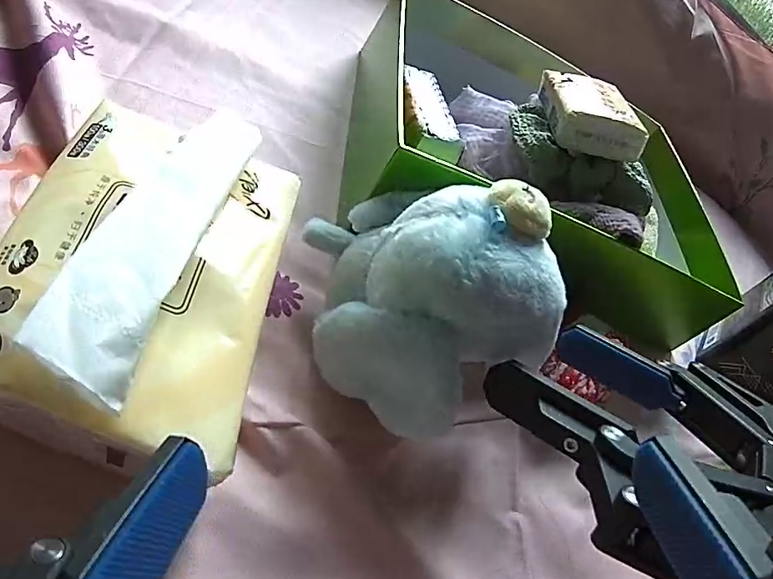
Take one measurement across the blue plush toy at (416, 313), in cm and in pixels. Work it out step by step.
Actual size ≈ 8.9 cm
Opposite edges: (314, 327), (565, 295)
Size in pixels = √((565 - 314)² + (327 - 295)²) = 253 px
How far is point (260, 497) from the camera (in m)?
0.17
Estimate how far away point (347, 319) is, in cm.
17.2
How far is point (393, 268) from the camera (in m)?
0.16
